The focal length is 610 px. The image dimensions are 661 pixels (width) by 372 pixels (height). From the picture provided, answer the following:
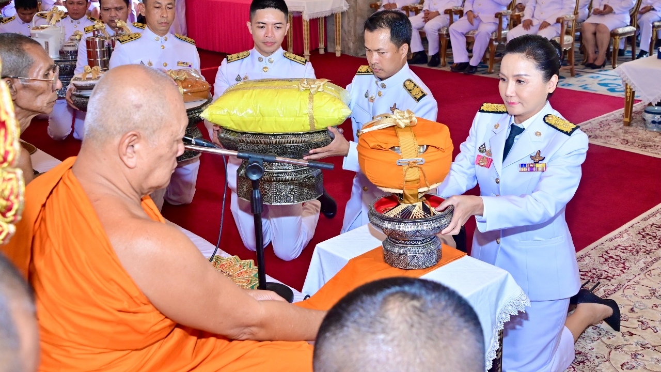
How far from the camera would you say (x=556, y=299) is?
2439 mm

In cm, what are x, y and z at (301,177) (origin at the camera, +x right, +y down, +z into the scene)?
(-13, -4, 281)

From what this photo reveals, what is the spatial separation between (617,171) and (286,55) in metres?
2.89

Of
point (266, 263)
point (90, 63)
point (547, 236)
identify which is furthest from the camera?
point (90, 63)

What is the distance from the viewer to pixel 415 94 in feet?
10.1

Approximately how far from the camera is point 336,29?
10.3 metres

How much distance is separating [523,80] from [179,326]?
4.99ft

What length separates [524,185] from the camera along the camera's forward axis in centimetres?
243

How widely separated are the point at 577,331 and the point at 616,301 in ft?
1.70

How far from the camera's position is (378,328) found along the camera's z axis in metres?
0.87

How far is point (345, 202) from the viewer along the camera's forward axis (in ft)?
14.8

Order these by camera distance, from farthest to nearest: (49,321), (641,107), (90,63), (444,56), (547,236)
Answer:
(444,56)
(641,107)
(90,63)
(547,236)
(49,321)

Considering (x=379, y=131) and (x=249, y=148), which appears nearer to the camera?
(x=379, y=131)

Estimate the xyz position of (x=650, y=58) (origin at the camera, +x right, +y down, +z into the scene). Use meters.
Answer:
(3.30, -1.32, 6.29)

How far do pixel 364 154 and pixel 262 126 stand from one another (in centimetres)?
69

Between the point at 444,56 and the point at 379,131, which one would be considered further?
the point at 444,56

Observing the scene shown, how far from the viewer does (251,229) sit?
149 inches

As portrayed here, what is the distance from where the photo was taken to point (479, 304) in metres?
1.98

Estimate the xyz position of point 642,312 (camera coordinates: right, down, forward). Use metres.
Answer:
(1.55, 0.63, 3.04)

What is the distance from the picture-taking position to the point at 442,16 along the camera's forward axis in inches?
372

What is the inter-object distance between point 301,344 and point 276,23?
2.34 m

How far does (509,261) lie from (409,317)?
174 cm

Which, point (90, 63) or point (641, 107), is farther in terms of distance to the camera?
point (641, 107)
